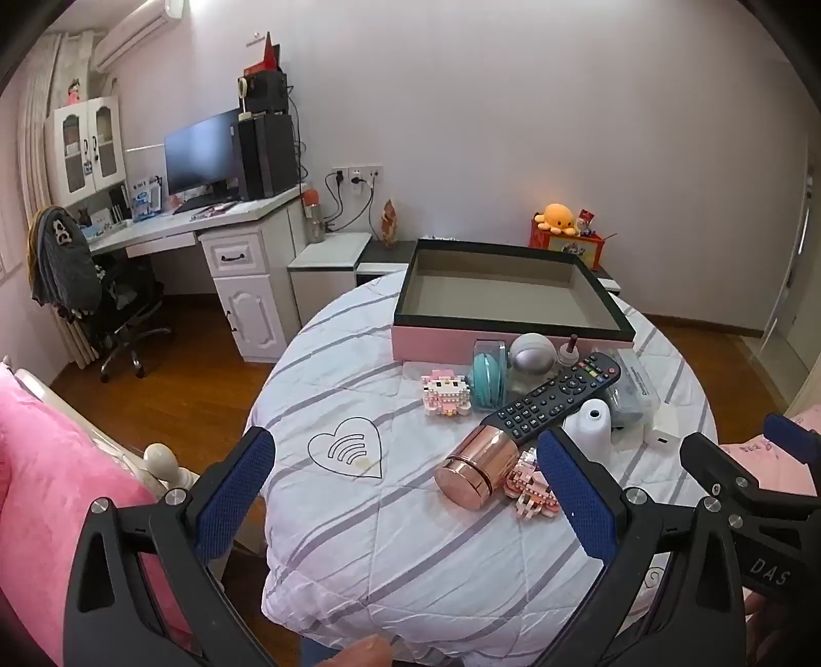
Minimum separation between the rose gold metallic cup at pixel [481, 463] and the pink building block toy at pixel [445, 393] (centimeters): 4.1
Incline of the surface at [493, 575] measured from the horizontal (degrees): 0
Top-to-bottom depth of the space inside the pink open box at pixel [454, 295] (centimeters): 5.2
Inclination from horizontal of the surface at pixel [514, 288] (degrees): 1
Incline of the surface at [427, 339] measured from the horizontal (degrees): 87
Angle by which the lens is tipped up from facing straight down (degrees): 54
